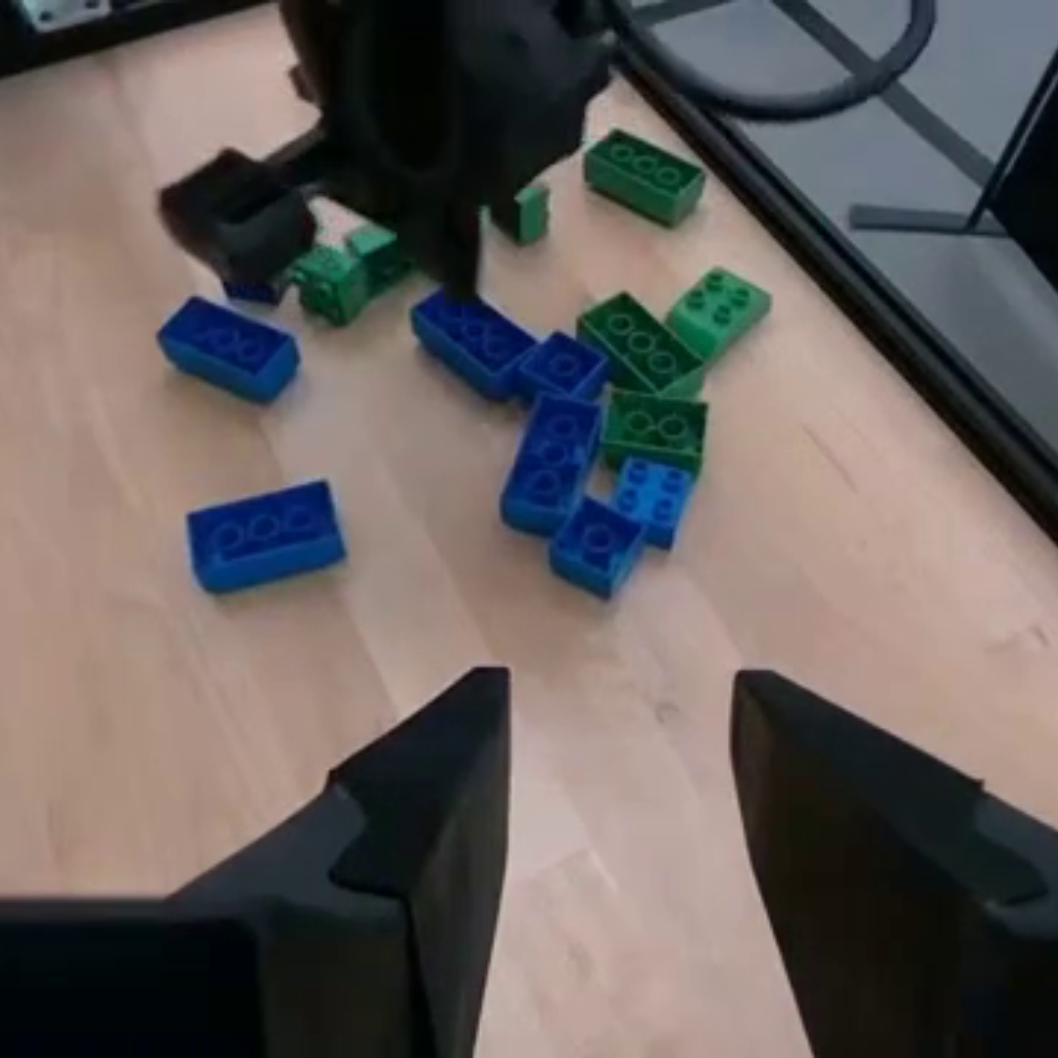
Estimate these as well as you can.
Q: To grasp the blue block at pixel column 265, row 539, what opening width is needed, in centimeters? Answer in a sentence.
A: In reality, the blue block at pixel column 265, row 539 is 3.9 cm wide.
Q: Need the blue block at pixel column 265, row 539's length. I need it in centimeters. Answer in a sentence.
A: The physical length of the blue block at pixel column 265, row 539 comes to roughly 6.4 cm.
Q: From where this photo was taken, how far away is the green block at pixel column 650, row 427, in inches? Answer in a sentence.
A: In this image, the depth of the green block at pixel column 650, row 427 is roughly 17.4 in.
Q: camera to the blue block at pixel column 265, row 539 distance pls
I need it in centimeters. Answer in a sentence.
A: Along the camera's viewing axis, the blue block at pixel column 265, row 539 is 41.4 cm out.
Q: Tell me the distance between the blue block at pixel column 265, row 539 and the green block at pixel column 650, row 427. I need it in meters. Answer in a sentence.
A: Measured point to point, the blue block at pixel column 265, row 539 and the green block at pixel column 650, row 427 are 0.180 m apart.
